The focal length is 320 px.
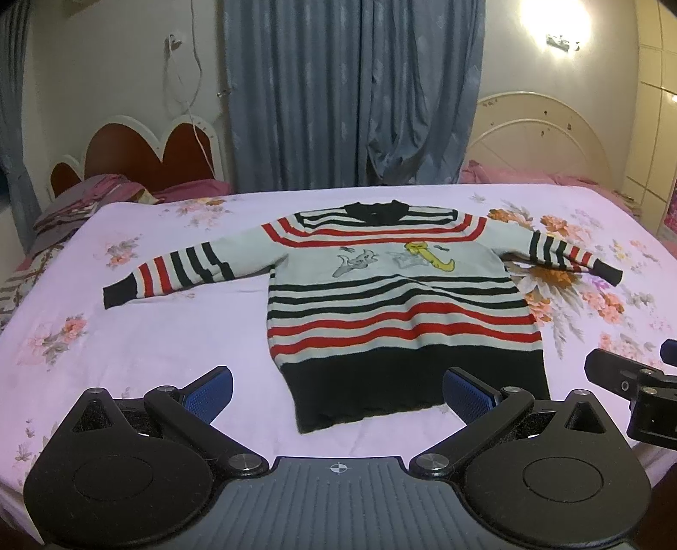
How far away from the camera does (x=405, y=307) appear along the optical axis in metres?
0.469

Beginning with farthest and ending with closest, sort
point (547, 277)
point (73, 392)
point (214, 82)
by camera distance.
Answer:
point (214, 82) → point (547, 277) → point (73, 392)

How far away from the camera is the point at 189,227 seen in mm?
717

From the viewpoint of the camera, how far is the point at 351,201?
2.672ft

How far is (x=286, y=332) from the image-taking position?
441 mm

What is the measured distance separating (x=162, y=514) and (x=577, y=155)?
278.9 centimetres

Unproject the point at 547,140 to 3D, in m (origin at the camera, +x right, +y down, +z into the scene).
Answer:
(1.497, -0.992, 1.798)

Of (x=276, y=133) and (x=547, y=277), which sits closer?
(x=547, y=277)

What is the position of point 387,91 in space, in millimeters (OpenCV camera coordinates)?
(275, -1048, 1590)

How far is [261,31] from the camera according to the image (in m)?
1.338

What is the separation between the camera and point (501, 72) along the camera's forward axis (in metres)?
1.559

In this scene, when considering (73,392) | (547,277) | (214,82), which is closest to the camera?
(73,392)

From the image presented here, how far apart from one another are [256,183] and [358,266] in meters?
1.467

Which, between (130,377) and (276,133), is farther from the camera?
(276,133)

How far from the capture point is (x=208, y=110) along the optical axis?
5.249ft

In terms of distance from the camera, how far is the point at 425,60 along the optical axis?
1.430 m

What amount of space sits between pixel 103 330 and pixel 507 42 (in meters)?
2.425

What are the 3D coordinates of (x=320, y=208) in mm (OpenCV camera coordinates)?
(-44, -167, 788)

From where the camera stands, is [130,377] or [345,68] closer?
[130,377]

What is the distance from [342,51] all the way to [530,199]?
51.44 inches

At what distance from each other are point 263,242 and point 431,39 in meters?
1.598

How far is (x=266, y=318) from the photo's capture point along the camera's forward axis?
1.536ft

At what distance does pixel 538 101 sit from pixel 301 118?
5.301ft
